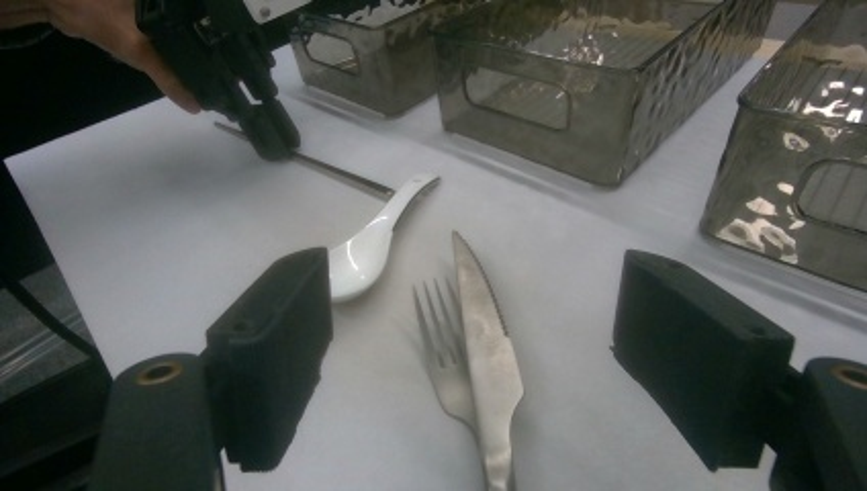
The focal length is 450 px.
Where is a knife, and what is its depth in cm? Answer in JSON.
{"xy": [495, 375], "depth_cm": 18.0}
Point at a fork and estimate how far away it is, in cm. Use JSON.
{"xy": [440, 330], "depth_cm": 21.9}
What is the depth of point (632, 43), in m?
0.428
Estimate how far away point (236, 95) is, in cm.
31.1
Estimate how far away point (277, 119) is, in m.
0.346
